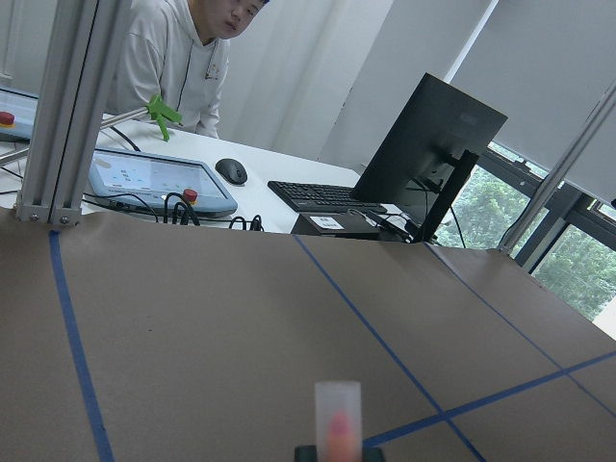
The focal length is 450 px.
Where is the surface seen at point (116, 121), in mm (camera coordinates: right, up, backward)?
(-438, 255, -1023)

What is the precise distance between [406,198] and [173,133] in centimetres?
68.8

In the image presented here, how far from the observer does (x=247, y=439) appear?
41.3 centimetres

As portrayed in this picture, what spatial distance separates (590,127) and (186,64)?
1268 mm

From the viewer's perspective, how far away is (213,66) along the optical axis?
5.494 feet

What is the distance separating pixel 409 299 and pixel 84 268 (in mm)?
536

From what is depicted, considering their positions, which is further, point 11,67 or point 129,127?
point 11,67

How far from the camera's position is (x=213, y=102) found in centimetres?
179.5

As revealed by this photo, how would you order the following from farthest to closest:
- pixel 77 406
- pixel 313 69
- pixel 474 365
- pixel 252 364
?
pixel 313 69 → pixel 474 365 → pixel 252 364 → pixel 77 406

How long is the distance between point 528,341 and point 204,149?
0.956m

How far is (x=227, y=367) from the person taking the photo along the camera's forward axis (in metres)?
0.479

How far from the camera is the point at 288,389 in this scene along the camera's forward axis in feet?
1.609

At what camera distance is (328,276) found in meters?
0.749

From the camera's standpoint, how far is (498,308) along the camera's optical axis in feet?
3.124

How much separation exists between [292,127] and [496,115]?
1644 mm

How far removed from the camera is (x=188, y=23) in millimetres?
1474

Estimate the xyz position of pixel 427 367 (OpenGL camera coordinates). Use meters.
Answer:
(0.173, -0.194, -0.646)

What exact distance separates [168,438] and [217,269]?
27.4 cm

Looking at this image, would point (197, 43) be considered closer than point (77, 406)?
No

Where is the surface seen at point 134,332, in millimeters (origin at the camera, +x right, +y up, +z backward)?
(-180, -103, -463)

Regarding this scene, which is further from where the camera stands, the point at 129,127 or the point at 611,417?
the point at 129,127

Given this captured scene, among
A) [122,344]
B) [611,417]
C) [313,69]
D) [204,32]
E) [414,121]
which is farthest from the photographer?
[313,69]

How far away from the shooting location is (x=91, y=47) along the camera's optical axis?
0.461 m
